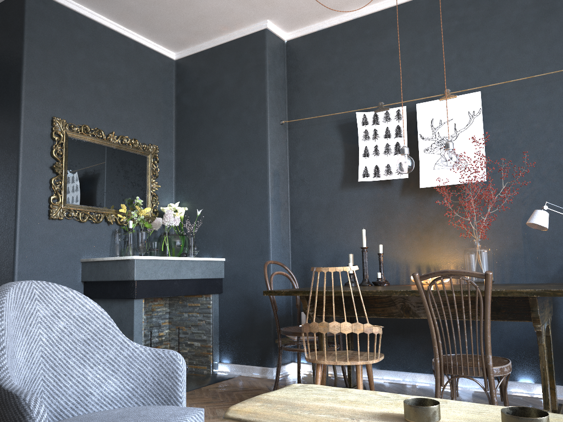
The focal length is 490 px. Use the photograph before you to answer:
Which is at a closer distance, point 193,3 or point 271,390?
point 271,390

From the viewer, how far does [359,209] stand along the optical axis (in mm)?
3935

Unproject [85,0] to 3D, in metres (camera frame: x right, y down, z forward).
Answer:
(-1.54, -1.72, 3.84)

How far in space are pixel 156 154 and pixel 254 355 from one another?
200 centimetres

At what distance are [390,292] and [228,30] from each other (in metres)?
2.98

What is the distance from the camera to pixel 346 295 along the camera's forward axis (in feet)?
8.47

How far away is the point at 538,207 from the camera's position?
3.24 meters

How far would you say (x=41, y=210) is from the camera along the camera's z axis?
3520 mm

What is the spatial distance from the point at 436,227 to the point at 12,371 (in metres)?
2.99

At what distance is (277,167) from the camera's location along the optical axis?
4192 mm

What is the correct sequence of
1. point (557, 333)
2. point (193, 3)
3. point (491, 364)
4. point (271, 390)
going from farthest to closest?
point (193, 3), point (271, 390), point (557, 333), point (491, 364)

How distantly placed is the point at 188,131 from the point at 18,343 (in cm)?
352

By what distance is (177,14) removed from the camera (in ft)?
13.4

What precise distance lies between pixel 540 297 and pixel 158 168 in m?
3.29

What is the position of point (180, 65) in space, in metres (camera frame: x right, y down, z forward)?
(-0.99, -1.50, 4.77)

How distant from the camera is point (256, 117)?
421 centimetres

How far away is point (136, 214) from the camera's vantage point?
13.7 feet

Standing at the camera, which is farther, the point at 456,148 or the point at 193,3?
the point at 193,3

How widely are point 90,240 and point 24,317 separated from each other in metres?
2.61

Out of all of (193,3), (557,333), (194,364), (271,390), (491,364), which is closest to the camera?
(491,364)

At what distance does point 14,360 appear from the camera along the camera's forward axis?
4.17 ft

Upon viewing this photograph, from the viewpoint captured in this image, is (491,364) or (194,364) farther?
(194,364)

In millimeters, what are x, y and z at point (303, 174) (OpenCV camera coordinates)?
(194, -387, 4251)
